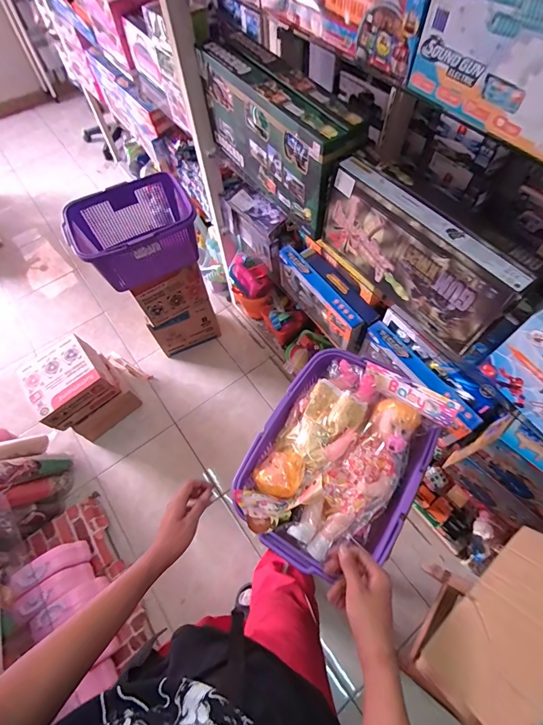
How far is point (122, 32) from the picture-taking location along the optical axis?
46.24 inches

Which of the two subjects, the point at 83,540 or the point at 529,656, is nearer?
the point at 529,656

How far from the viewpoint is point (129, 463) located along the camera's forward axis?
1.51 metres

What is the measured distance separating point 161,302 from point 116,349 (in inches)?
21.04

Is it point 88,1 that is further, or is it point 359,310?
point 88,1

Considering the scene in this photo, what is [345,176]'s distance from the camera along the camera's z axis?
2.366 ft

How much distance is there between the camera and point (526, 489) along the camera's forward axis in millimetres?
720

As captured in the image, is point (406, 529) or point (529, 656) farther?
point (406, 529)

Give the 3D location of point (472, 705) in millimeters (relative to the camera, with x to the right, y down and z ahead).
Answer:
(245, 418, 425)

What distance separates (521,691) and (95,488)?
148.7 centimetres

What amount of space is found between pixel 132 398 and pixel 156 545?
110.0 centimetres

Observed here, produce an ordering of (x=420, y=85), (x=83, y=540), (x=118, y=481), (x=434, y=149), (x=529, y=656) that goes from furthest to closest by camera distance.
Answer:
(x=118, y=481) → (x=83, y=540) → (x=434, y=149) → (x=420, y=85) → (x=529, y=656)

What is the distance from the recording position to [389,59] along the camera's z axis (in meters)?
0.49

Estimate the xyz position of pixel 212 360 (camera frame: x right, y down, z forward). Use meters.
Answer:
(-0.291, -0.012, 1.733)

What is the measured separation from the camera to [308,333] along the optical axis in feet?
4.92

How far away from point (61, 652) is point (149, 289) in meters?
1.07

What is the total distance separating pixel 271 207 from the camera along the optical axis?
1.13 metres

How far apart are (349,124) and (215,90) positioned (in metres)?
0.43

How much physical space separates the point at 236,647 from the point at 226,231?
1.26 metres

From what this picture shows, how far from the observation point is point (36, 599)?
1078 mm

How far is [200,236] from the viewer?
1.74 metres

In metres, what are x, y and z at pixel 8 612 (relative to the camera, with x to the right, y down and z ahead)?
(-0.783, 0.743, 1.041)

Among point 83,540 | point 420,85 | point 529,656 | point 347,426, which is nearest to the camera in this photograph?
point 529,656
